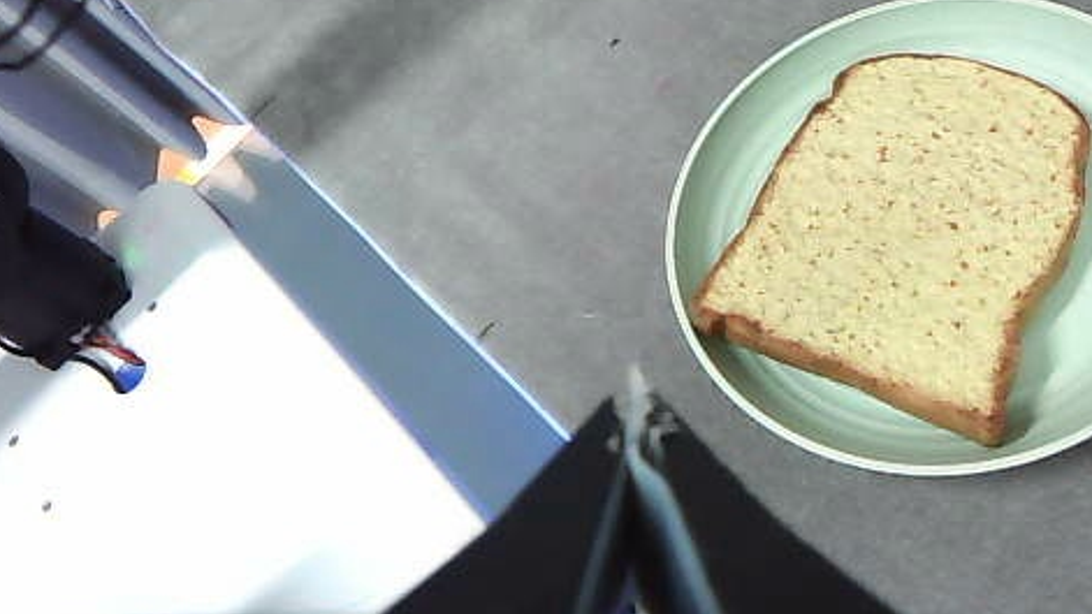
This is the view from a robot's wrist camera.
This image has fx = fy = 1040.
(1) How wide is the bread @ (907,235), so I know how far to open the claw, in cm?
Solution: 11.0 cm.
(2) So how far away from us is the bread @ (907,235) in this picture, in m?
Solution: 0.380 m.
